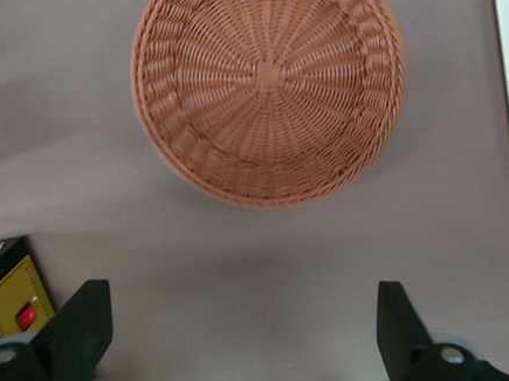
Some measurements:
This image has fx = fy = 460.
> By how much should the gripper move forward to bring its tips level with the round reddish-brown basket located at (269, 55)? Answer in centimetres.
37.3 centimetres.
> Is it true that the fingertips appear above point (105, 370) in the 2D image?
Yes.
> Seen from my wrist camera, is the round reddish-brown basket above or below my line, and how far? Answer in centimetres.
Up by 9.1 centimetres.
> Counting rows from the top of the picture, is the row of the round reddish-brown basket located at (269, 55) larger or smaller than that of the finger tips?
Smaller.
